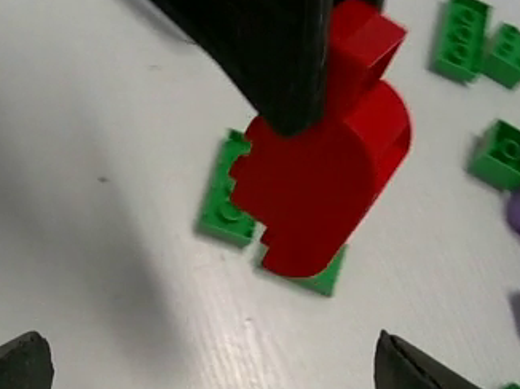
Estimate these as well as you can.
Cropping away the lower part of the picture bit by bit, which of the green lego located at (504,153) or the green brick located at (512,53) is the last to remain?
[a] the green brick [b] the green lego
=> a
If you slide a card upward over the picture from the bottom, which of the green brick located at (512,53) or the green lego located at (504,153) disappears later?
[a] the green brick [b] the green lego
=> a
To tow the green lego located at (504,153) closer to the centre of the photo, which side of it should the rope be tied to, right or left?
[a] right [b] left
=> b
